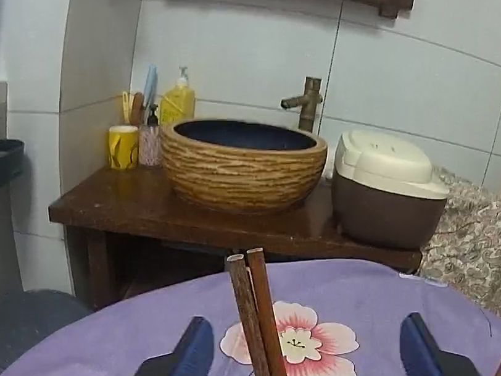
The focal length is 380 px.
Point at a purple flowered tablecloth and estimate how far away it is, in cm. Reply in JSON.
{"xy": [108, 365], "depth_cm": 33.8}
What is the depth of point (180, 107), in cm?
97.2
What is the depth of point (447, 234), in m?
0.800
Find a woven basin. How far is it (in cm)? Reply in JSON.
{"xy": [244, 162], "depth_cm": 68.7}
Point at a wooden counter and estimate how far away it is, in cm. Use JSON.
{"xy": [182, 212], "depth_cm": 73.8}
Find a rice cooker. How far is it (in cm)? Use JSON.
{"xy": [389, 193], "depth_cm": 66.5}
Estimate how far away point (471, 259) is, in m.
0.753
